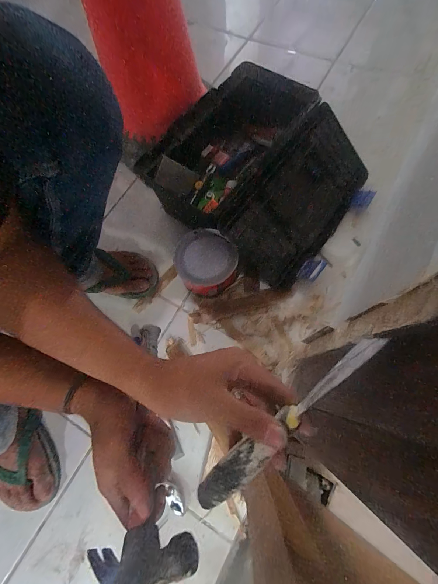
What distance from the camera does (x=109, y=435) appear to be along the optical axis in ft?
0.818

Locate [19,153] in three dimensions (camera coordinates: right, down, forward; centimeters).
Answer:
(-24.4, -17.0, 31.4)

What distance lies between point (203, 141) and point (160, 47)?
0.182m

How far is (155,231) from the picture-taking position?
0.641 meters

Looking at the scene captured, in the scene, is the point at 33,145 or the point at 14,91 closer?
the point at 14,91

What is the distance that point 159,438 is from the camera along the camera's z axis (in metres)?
0.264

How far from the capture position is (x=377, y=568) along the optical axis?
0.360 m

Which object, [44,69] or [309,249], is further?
[309,249]

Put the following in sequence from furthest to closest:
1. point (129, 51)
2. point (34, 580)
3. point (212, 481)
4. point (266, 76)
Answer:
point (266, 76)
point (129, 51)
point (34, 580)
point (212, 481)

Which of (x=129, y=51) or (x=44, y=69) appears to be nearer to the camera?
(x=44, y=69)

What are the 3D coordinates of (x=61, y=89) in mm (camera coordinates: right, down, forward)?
(-164, -212, 268)

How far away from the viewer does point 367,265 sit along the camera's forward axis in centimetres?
57.3

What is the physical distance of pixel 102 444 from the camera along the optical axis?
247mm

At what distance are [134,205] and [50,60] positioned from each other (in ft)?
1.363

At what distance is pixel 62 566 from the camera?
424mm

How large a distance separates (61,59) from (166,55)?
383mm

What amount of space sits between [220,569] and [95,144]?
2.188 ft

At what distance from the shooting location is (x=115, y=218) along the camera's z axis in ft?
2.119

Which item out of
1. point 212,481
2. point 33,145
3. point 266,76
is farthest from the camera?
point 266,76

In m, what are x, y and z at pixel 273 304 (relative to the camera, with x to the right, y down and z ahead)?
(0.116, 0.027, 0.547)

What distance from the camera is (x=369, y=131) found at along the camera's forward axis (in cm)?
75.8

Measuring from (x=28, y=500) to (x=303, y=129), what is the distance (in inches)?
35.33

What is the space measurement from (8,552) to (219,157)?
870 millimetres
